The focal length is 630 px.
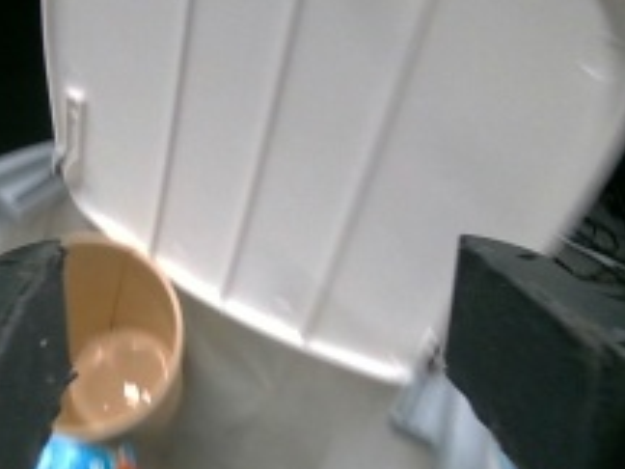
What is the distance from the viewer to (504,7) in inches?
5.87

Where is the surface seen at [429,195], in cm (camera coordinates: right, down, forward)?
(3.1, -1.1, 18.0)

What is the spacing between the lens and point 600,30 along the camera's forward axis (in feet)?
0.471

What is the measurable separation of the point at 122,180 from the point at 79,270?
0.042m

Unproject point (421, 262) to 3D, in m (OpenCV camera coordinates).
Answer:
(0.030, 0.008, 0.190)

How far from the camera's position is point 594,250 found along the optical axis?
75.15 inches

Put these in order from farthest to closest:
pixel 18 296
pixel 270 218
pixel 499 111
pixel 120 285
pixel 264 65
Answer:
pixel 120 285
pixel 270 218
pixel 264 65
pixel 499 111
pixel 18 296

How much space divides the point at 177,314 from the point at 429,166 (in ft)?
0.332

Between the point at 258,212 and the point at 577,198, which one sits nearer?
the point at 577,198

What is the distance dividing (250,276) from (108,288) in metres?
0.061

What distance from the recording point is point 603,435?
75 mm

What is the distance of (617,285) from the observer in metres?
1.812

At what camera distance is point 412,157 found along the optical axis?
6.97 inches

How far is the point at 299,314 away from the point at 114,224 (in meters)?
0.080

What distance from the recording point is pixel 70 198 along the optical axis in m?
0.231

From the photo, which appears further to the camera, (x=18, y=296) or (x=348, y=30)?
(x=348, y=30)

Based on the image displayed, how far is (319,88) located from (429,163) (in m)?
0.036

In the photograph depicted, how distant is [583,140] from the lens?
0.156m

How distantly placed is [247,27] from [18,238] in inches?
4.62

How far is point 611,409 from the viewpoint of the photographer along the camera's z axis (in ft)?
0.242

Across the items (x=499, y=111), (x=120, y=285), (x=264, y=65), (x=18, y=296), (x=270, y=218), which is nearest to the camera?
(x=18, y=296)

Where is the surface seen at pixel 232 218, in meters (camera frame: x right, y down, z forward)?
(-0.027, -0.005, 0.212)

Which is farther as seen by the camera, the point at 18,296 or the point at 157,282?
the point at 157,282
